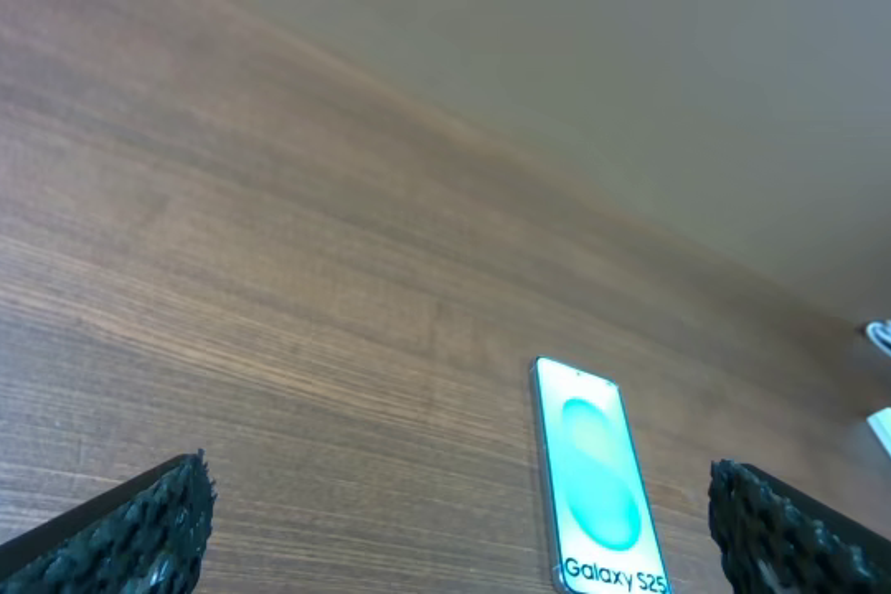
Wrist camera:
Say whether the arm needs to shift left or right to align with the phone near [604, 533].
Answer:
To center on the phone near [604, 533], the arm must translate right.
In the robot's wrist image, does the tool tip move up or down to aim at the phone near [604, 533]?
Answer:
In the wrist camera image, pointing straight at the phone near [604, 533] requires the gripper to move down.
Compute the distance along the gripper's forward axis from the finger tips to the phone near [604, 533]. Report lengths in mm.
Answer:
The remaining forward travel before the fingers are even with the phone near [604, 533] is 128 millimeters.
